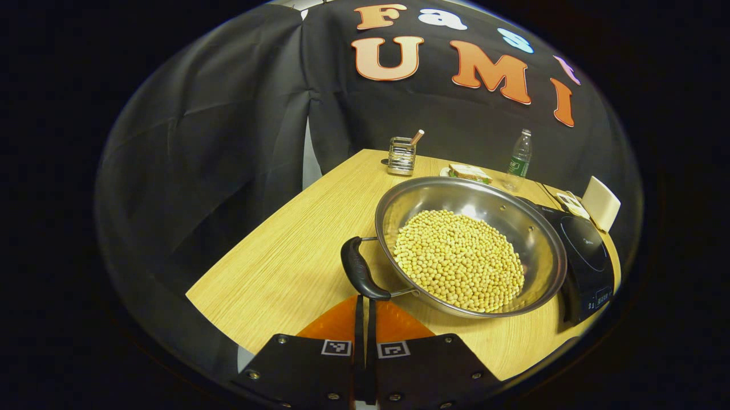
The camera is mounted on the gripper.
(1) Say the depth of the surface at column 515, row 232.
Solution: 24.9 cm
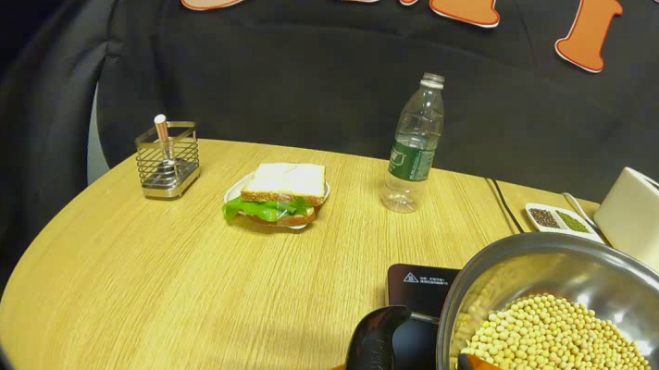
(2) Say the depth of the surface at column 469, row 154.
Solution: 57.2 cm
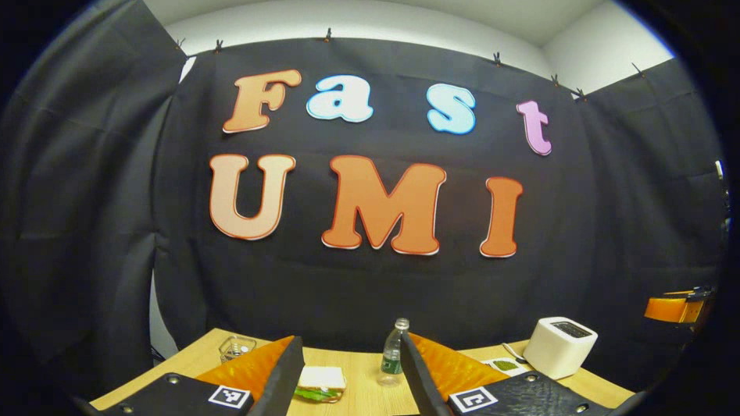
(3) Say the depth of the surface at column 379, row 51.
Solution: 74.9 cm
